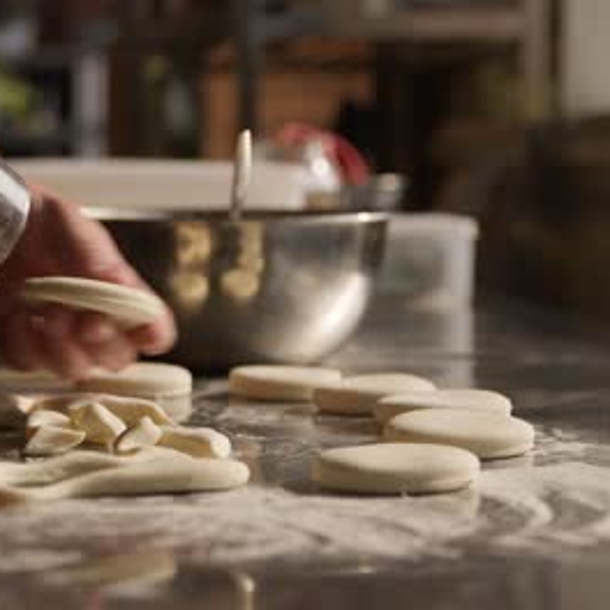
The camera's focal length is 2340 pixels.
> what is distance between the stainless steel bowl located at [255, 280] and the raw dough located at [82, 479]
roughly 0.41 m
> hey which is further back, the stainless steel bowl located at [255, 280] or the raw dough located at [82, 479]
the stainless steel bowl
